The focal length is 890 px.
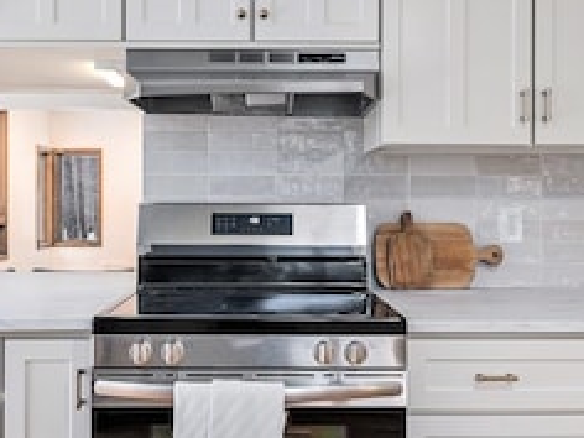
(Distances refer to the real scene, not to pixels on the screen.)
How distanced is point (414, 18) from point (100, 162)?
700 centimetres

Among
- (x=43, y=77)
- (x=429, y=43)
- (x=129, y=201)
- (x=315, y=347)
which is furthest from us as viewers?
(x=129, y=201)

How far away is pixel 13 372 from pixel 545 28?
176 cm

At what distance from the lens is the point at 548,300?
2631 mm

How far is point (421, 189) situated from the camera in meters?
2.97

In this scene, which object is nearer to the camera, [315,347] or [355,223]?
[315,347]

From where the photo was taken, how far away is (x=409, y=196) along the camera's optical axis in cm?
297

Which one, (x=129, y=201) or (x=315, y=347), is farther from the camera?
(x=129, y=201)

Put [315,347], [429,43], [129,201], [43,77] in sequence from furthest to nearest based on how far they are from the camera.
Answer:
[129,201] → [43,77] → [429,43] → [315,347]

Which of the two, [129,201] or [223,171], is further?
[129,201]

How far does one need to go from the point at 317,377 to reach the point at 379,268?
2.68 ft

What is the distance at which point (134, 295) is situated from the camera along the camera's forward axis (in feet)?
8.42

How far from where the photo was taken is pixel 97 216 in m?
9.21

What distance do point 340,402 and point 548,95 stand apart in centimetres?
112

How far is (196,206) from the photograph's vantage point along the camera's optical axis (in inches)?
108

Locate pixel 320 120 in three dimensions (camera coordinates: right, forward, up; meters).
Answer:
(0.09, 2.95, 0.33)

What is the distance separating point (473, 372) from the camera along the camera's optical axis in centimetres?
229

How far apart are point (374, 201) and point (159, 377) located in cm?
110

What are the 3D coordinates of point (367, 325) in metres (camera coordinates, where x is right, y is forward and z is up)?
(0.18, 2.17, -0.26)

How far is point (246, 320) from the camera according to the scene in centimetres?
215

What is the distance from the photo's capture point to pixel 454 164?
9.72 ft

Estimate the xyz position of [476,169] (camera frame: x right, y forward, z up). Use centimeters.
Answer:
(61, 296, 17)

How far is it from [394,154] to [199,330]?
1.06m
